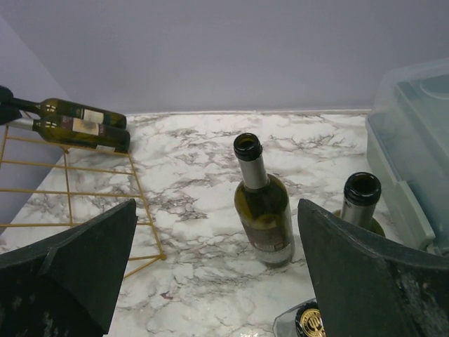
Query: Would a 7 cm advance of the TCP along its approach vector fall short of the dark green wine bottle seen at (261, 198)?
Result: Yes.
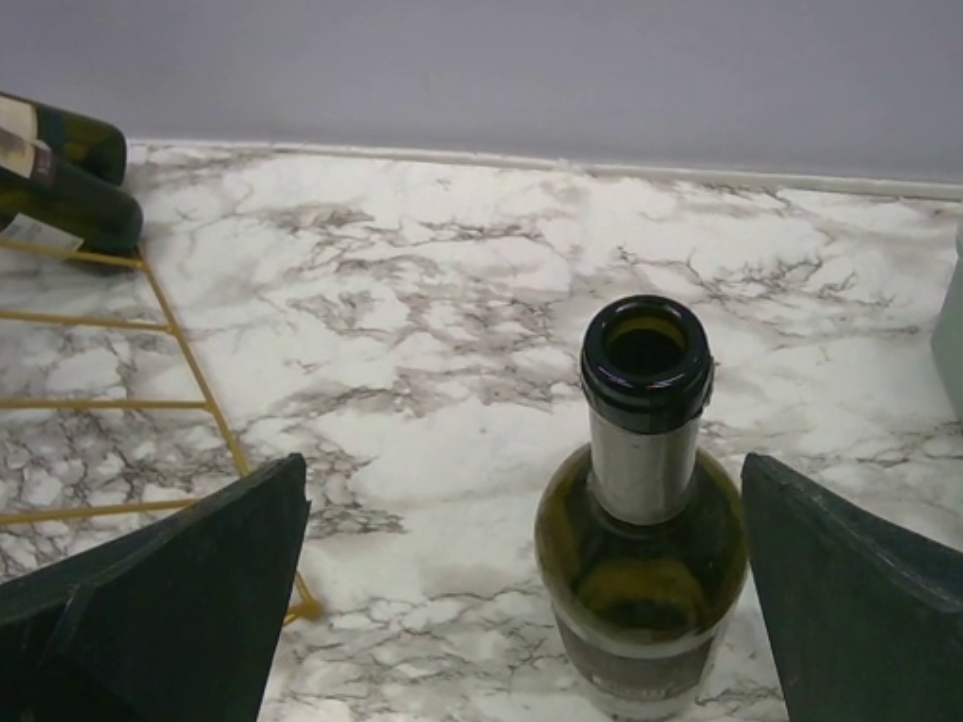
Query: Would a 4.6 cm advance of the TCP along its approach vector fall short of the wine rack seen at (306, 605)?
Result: Yes.
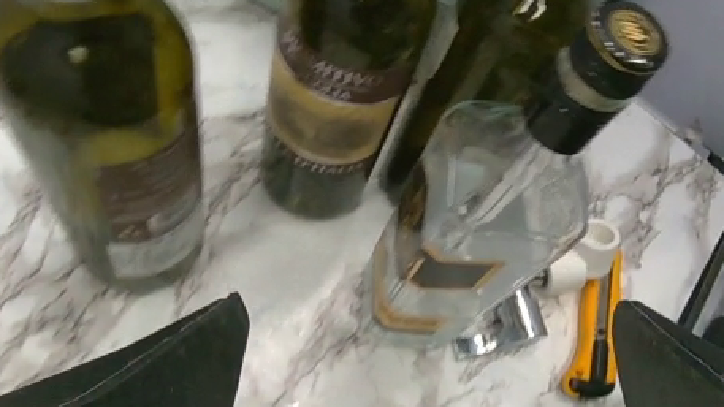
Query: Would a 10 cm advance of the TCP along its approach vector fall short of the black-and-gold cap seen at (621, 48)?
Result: No.
